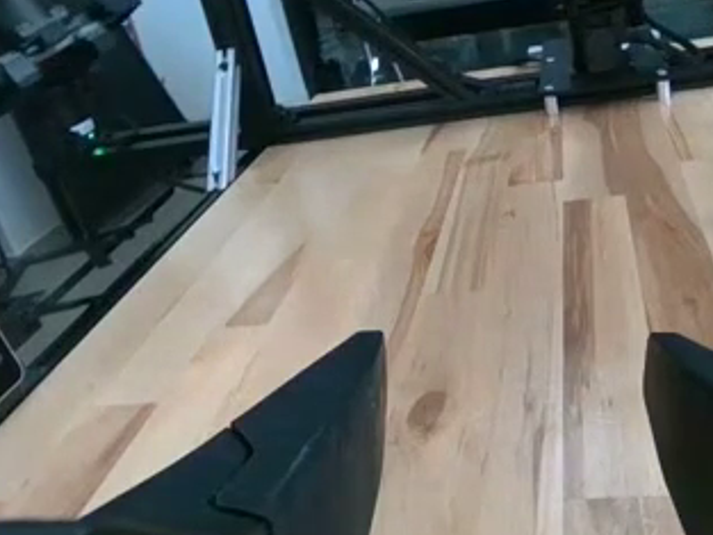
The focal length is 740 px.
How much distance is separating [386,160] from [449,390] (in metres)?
0.360

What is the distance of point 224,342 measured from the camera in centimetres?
47.1

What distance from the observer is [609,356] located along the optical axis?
364 millimetres

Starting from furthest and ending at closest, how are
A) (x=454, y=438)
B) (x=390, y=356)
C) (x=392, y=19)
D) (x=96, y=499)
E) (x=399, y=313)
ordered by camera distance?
(x=392, y=19)
(x=399, y=313)
(x=390, y=356)
(x=96, y=499)
(x=454, y=438)

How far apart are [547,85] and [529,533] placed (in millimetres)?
526

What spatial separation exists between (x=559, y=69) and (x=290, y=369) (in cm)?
47.3

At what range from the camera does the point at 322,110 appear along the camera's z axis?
0.835 m

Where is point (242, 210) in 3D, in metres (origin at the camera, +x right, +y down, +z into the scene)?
(-0.097, -0.051, 0.671)

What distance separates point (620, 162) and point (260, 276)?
289 millimetres

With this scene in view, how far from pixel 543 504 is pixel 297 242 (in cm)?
32.8

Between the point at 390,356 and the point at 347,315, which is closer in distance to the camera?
the point at 390,356

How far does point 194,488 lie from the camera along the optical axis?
0.065m

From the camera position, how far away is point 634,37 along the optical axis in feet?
2.296

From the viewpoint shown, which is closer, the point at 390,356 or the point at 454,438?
the point at 454,438

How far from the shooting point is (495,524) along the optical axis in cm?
29.4

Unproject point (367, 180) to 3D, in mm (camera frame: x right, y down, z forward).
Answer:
(12, -77, 657)

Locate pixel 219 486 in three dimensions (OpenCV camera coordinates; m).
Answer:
(-0.011, 0.018, 0.066)

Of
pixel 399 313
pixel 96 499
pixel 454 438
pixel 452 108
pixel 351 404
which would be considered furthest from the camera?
pixel 452 108

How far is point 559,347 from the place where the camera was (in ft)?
1.246

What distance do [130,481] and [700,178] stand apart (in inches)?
16.25

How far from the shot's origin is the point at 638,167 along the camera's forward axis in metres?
0.546

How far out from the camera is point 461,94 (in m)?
0.755
